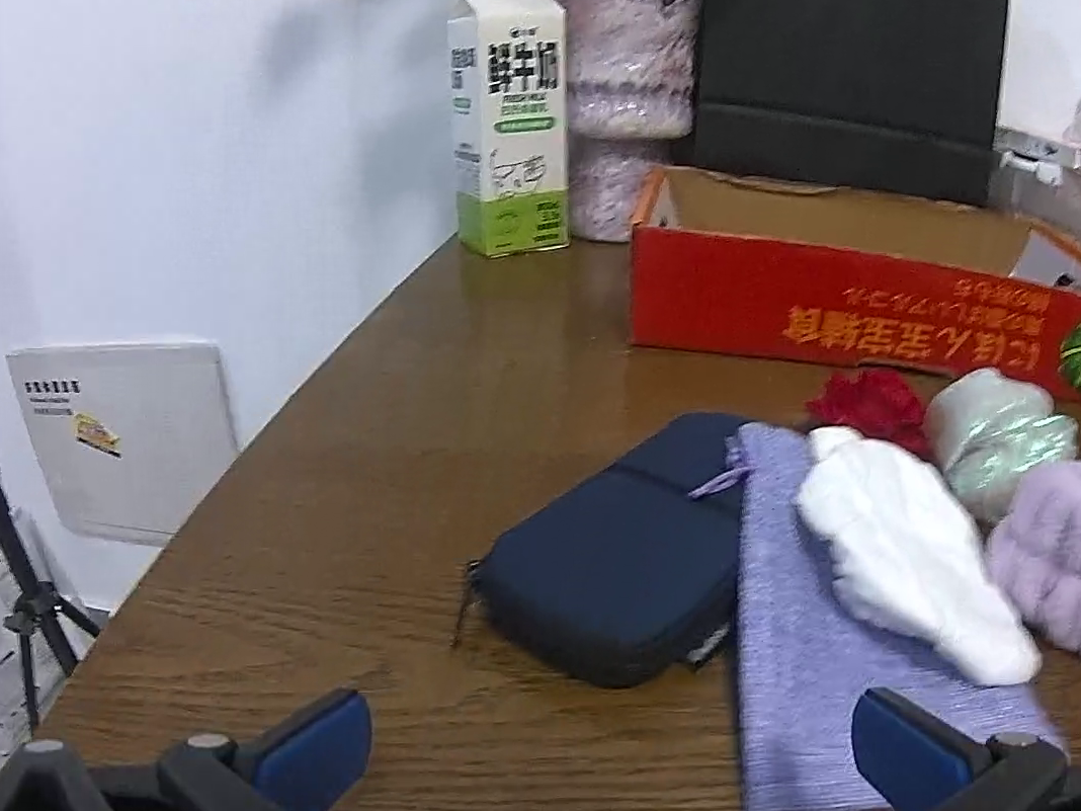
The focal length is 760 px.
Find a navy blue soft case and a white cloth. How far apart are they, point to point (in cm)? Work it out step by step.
Navy blue soft case: pixel (614, 582), depth ≈ 21.9 cm
White cloth: pixel (907, 554), depth ≈ 22.5 cm
Gap across the image ≈ 9.2 cm
Depth gap = 22.5 - 21.9 = 0.6 cm
Straight-line distance = √(gap across the image² + depth gap²) = √(9.2² + 0.6²) = 9.2 cm
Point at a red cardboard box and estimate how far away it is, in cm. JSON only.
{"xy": [828, 275], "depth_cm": 38.2}
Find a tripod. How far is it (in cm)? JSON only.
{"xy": [40, 604], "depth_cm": 59.1}
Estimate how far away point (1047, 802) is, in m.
0.079
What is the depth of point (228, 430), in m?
0.889
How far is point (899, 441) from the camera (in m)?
0.306
